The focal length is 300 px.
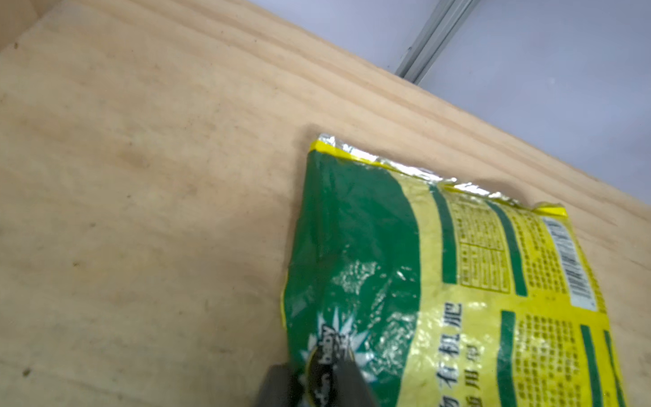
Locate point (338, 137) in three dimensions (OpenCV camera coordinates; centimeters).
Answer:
(0.6, -3.0, 14.8)

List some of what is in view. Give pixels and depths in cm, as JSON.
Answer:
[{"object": "pale wooden shelf", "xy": [95, 225], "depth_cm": 9.8}, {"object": "green-and-yellow foil fertilizer bag", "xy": [467, 317], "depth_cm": 9.7}]

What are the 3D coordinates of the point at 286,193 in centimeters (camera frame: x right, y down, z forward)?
(-1.7, -0.4, 12.8)

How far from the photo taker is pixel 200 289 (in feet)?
0.33

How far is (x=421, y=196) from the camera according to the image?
4.61 inches

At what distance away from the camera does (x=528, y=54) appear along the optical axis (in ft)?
1.15

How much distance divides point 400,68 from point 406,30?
62 mm

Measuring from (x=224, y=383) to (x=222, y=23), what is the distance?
0.510 feet

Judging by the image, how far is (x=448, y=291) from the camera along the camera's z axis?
0.10 m

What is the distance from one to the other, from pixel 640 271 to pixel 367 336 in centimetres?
20.5

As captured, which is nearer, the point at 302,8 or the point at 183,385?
the point at 183,385

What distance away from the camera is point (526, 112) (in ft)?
1.19

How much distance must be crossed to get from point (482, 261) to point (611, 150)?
0.29 metres

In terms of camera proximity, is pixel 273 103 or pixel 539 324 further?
pixel 273 103

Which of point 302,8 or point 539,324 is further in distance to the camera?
point 302,8

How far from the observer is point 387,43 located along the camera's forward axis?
1.463 ft

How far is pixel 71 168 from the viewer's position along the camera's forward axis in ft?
0.34

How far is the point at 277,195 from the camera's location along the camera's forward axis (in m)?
0.13
